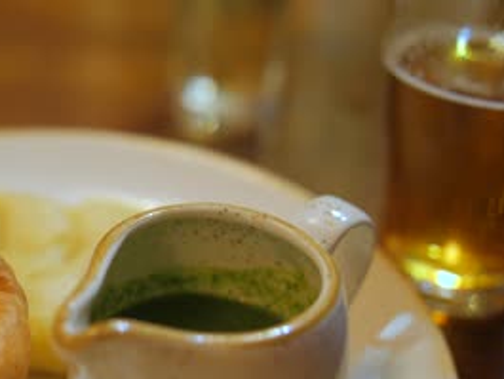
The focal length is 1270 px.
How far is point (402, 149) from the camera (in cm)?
44.6
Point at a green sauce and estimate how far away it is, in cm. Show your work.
Location: (200, 313)
Opposite edges: (116, 313), (282, 319)
Apparent size = sqrt((282 - 116)^2 + (319 - 313)^2) = 166 px
Physical size ≈ 4.7 cm
Depth = focal length * physical size / apparent size = 1270 * 4.7 / 166 = 36.0 cm
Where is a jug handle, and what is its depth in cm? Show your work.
Location: (341, 237)
Opposite edges: (318, 197), (364, 277)
Apparent size = sqrt((364 - 318)^2 + (277 - 197)^2) = 92 px
Physical size ≈ 2.6 cm
Depth = focal length * physical size / apparent size = 1270 * 2.6 / 92 = 35.9 cm
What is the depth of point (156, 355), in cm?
31.7
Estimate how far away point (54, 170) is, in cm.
50.0
